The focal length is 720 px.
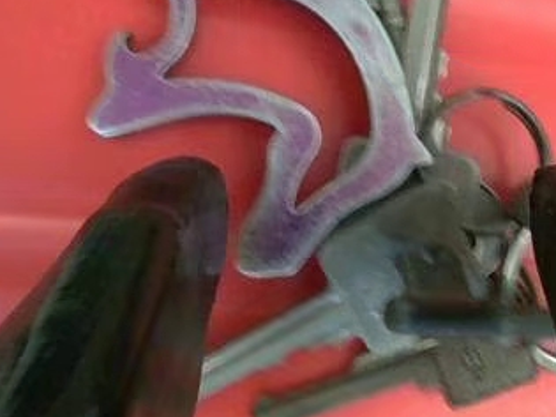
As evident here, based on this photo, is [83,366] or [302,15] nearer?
[83,366]

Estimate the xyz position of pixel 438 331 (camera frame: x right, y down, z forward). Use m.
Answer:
(0.023, 0.017, 0.102)

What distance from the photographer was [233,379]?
0.365ft

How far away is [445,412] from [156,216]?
68mm

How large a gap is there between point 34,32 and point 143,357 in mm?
65

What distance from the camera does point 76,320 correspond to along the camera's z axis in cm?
6.4

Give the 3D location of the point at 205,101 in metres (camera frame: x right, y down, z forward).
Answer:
(-0.011, -0.016, 0.108)

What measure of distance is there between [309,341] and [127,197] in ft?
0.133

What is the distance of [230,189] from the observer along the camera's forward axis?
11.4 centimetres

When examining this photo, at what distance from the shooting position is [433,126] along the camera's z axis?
0.105 metres

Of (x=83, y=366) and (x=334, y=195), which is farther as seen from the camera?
(x=334, y=195)

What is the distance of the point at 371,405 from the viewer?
118 millimetres

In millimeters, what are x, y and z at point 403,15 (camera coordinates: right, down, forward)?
(19, -30, 108)

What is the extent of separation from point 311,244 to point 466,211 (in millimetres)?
24

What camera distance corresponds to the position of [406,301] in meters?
0.102

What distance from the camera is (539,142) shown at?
0.374 feet

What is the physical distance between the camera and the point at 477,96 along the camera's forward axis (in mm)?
112

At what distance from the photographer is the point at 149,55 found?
4.23 inches

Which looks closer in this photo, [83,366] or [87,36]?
[83,366]

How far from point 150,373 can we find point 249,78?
5.9 centimetres

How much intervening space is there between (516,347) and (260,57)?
60 mm
